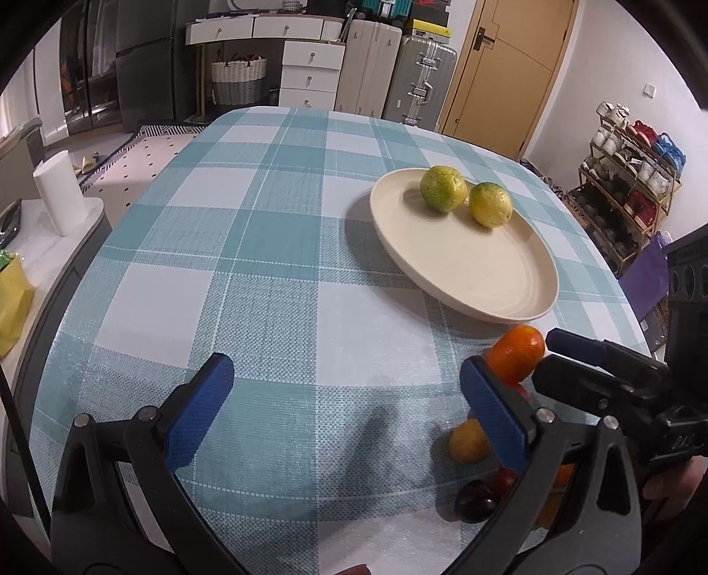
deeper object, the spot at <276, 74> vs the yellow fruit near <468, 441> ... spot at <276, 74>
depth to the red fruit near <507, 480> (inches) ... 4
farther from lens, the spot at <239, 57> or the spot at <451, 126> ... spot at <451, 126>
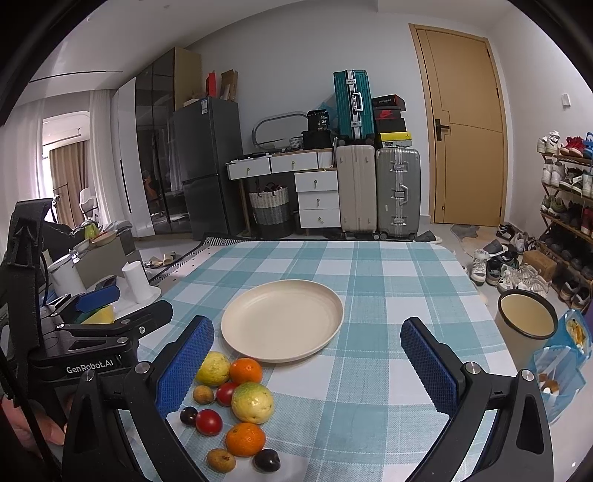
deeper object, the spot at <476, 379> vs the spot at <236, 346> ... spot at <236, 346>
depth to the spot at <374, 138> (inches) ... 68
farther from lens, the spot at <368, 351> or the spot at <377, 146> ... spot at <377, 146>
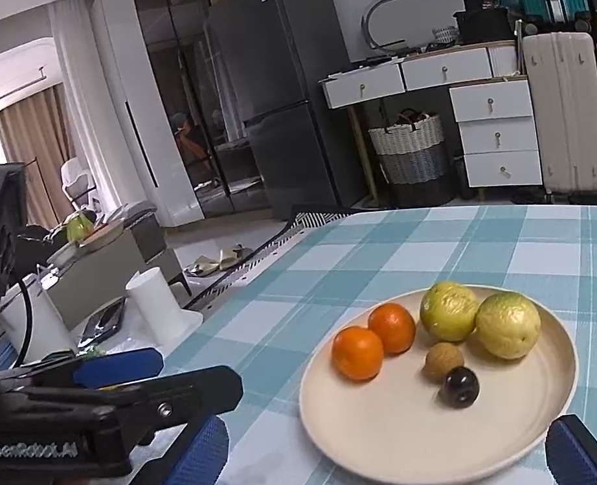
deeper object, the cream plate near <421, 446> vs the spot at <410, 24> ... spot at <410, 24>
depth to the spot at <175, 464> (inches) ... 3
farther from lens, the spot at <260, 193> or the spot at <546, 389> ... spot at <260, 193>
